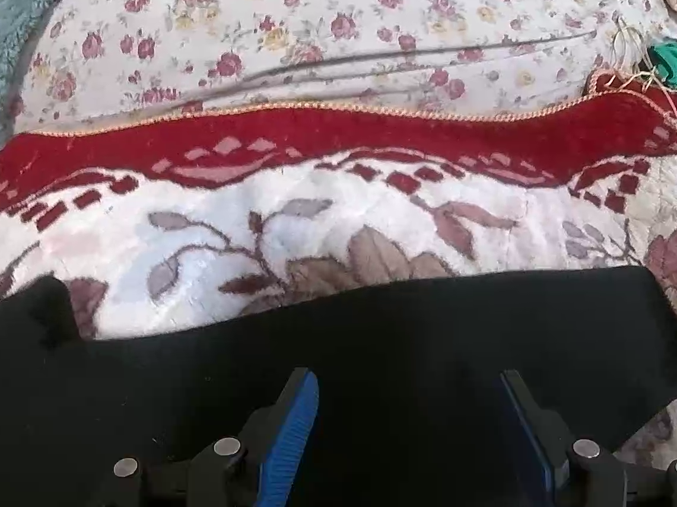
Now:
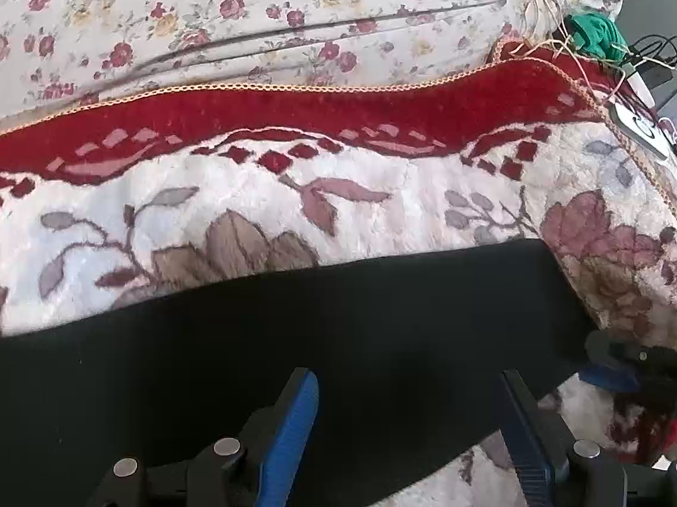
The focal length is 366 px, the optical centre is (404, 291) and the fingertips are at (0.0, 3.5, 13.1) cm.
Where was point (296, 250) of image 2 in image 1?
[438, 271]
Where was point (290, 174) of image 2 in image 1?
[421, 196]
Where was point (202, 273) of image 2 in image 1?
[343, 285]
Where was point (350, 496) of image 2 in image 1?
out of view
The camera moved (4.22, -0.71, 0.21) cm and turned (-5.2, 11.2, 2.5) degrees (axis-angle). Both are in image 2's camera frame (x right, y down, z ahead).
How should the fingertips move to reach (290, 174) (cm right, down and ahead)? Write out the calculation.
In image 1: (421, 196)
Lens distortion: too large to triangulate
Depth by eye ≈ 25.2 cm
Right of the camera ≈ -8.4 cm
Down from the camera ≈ -8.6 cm
Offset = (right, down, depth) - fingertips = (-8.4, -8.6, 25.2) - (0.0, 3.5, 13.1) = (-8.4, -12.1, 12.1) cm
Between the fingers? no
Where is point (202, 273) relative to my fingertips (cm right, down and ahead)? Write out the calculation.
In image 1: (343, 285)
Lens distortion: too large to triangulate
Depth by eye ≈ 17.5 cm
Right of the camera ≈ -10.9 cm
Down from the camera ≈ -0.9 cm
Offset = (right, down, depth) - fingertips = (-10.9, -0.9, 17.5) - (0.0, 3.5, 13.1) = (-10.9, -4.4, 4.4) cm
Between the fingers? no
